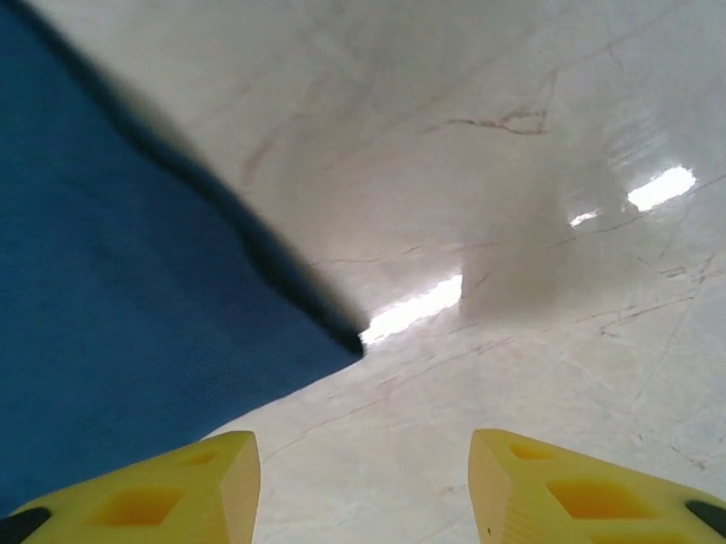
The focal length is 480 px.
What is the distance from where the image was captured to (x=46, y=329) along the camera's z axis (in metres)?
0.128

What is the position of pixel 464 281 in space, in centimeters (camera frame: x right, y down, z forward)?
(2.2, 0.2, 10.5)

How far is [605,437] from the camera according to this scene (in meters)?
0.123

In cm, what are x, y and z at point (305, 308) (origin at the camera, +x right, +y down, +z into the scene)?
(-1.4, 0.9, 11.4)

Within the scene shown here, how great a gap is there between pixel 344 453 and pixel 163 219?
0.269ft

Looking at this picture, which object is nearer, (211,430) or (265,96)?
(265,96)

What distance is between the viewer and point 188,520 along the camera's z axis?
0.198ft

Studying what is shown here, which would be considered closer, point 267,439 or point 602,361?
point 602,361

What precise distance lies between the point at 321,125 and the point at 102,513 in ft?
0.237

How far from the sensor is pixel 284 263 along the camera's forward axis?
10.8 centimetres

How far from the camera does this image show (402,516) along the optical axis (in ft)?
0.494

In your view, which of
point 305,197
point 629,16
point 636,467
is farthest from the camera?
point 636,467

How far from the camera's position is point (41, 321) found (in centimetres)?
12.7

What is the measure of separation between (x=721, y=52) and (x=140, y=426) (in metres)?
0.162

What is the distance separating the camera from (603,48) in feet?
0.259

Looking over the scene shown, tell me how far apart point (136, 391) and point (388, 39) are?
11.4cm

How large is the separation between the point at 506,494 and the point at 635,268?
55 millimetres

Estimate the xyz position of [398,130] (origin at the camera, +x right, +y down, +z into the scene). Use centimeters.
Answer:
(0.7, -2.6, 9.0)

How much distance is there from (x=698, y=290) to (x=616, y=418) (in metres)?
0.038

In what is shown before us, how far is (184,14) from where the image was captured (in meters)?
0.084

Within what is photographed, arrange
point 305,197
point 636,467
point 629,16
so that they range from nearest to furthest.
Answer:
point 629,16 < point 305,197 < point 636,467

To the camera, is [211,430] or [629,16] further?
[211,430]

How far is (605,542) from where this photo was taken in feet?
0.187
